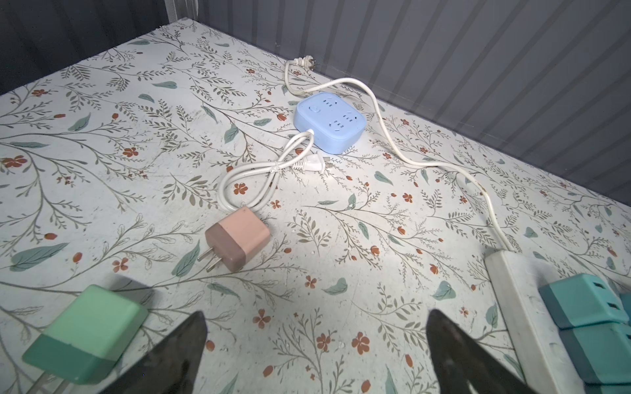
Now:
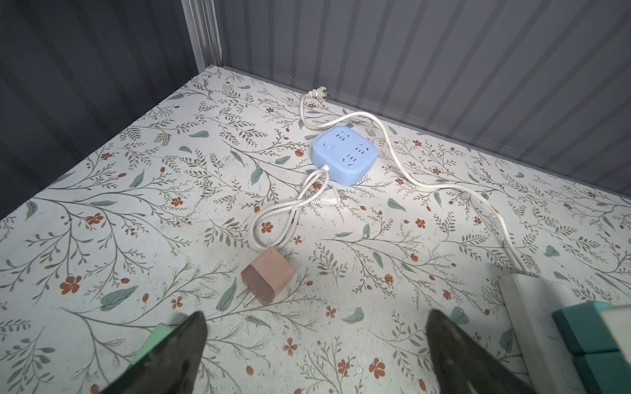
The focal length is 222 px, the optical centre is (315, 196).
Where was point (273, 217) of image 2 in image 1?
[248, 179]
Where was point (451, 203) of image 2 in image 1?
[437, 181]
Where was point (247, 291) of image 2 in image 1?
[212, 255]
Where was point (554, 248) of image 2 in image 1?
[533, 230]
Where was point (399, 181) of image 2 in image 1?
[387, 156]
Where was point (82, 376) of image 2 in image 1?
out of view
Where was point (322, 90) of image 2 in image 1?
[309, 59]
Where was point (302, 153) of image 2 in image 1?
[284, 117]
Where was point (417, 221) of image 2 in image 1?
[404, 195]
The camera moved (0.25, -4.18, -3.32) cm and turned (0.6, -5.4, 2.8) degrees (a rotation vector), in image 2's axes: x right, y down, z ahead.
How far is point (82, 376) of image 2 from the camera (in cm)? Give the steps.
Match in image 1: out of view, so can't triangulate
Estimated depth: about 19.5 cm
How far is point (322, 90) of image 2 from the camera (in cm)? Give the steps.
Match in image 1: (309, 59)
Lens distortion: small, but non-square pixels can throw off triangulation
Estimated depth: about 51.9 cm
